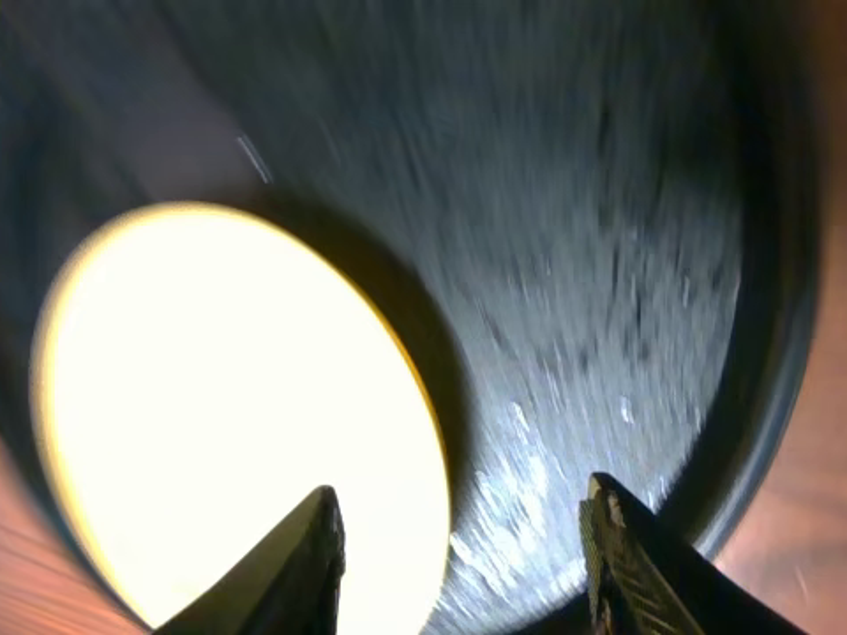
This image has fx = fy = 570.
[INFO] the black tray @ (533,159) left-right relation to gripper: Right
[INFO] Image vertical correction to aim the gripper at the black tray: Up
[INFO] fingertip plane to the black tray: 10.3 centimeters
